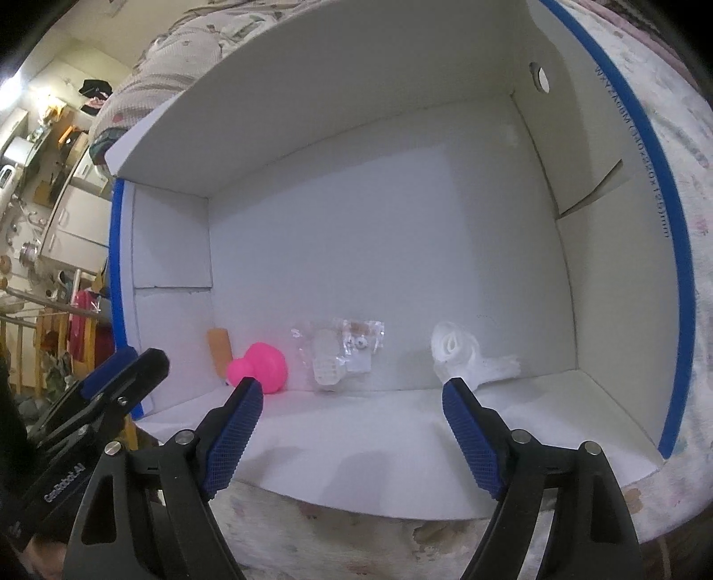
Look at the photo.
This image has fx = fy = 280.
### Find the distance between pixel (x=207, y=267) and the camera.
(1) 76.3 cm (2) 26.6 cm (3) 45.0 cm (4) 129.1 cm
2

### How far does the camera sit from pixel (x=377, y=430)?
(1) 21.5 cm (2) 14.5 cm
2

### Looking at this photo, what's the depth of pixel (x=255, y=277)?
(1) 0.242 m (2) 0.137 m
1

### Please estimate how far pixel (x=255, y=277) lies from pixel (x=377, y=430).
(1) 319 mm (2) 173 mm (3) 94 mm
2

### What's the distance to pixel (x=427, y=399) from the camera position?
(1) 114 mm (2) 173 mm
2

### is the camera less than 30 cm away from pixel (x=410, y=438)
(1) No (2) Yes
2

